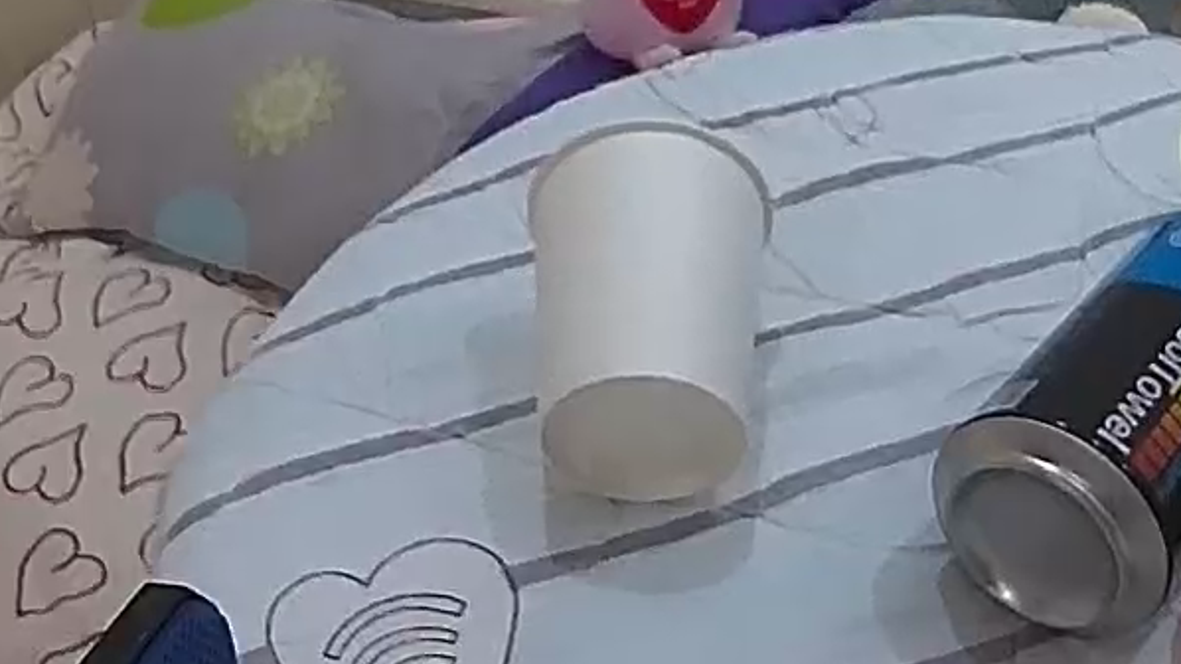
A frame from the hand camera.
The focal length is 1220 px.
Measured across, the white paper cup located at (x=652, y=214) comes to 5.6 centimeters.
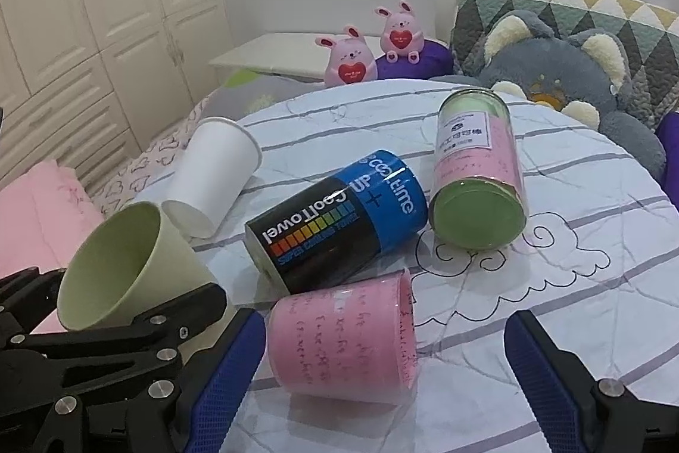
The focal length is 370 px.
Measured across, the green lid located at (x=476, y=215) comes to 6.0 centimeters.
